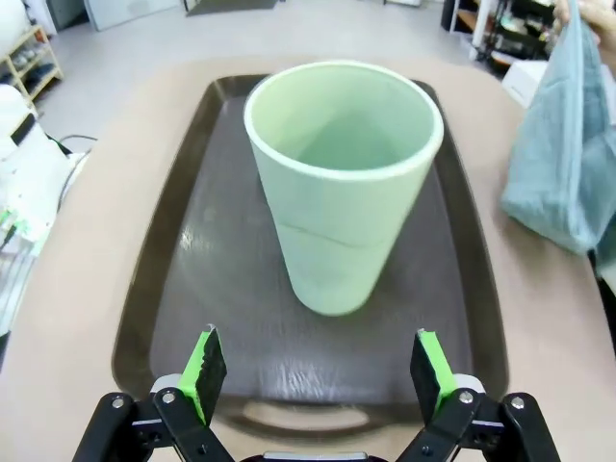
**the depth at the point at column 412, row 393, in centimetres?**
22.3 cm

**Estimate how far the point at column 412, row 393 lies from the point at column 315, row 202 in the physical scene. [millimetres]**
164 mm

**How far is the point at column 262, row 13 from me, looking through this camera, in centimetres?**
267.6 cm

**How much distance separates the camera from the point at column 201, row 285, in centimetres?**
27.5 cm

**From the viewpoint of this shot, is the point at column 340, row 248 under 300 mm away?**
yes

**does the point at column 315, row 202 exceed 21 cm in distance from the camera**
no

